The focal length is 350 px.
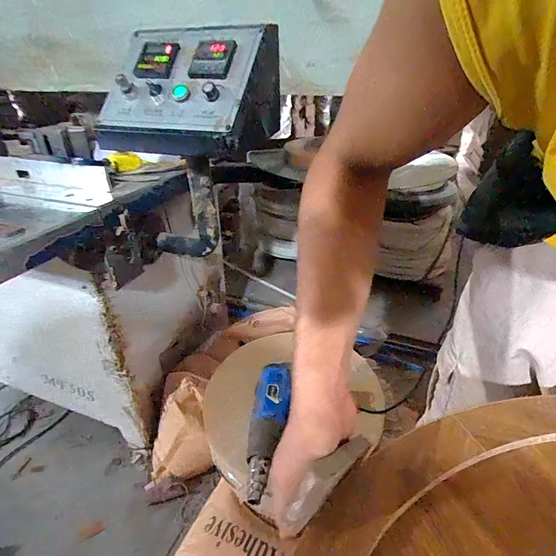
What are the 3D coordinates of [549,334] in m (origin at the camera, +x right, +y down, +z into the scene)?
(0.306, 0.064, 0.399)

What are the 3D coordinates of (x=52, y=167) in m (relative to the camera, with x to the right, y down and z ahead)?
(-0.460, -0.226, 0.723)

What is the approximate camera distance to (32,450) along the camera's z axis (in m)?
1.103

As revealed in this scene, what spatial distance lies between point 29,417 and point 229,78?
127.9cm

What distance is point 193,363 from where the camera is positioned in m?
1.150

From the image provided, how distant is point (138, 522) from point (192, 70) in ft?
3.627

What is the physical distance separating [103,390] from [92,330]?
24.0 cm

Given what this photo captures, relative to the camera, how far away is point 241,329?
123.7 centimetres

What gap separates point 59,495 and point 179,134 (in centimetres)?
104.9

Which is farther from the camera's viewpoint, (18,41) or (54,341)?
(18,41)

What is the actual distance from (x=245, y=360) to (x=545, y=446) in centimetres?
76.9

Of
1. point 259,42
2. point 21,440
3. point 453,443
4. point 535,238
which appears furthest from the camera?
point 21,440

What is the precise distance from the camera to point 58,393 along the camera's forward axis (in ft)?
3.667

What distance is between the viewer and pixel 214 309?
1.216 m

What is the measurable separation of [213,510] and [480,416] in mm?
638

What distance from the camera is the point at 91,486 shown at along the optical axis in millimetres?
1027

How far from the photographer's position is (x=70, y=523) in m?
0.947

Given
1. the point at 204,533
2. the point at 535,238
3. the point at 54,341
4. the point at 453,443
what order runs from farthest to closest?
the point at 54,341 → the point at 204,533 → the point at 535,238 → the point at 453,443

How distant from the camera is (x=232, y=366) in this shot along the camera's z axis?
1.009 meters

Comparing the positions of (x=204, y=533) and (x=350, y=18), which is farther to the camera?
(x=350, y=18)

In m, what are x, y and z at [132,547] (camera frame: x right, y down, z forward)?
(-0.380, 0.704, 0.926)

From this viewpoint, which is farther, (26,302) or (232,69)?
(26,302)

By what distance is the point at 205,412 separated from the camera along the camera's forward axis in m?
0.994
